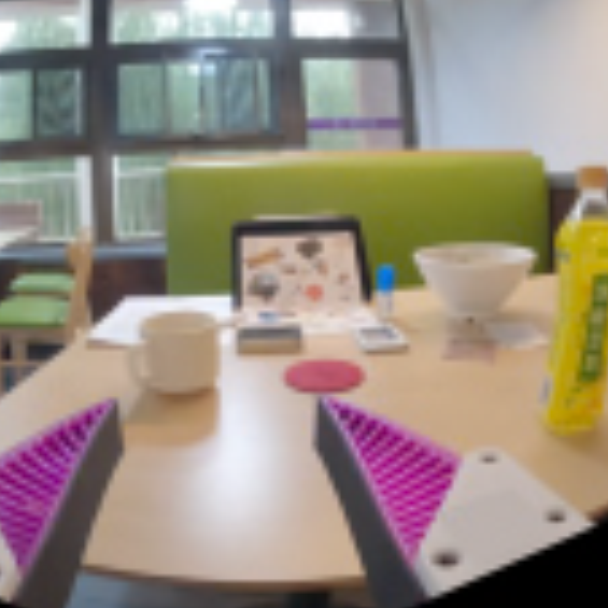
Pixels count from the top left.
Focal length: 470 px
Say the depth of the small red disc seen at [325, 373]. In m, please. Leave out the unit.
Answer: 0.532
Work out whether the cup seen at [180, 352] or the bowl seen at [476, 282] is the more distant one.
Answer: bowl
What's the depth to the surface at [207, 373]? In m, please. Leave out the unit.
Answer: 0.478
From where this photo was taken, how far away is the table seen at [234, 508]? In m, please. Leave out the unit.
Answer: 0.295
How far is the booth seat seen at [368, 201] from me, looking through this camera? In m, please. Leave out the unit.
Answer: 1.473
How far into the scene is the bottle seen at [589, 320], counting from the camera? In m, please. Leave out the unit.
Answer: 0.336
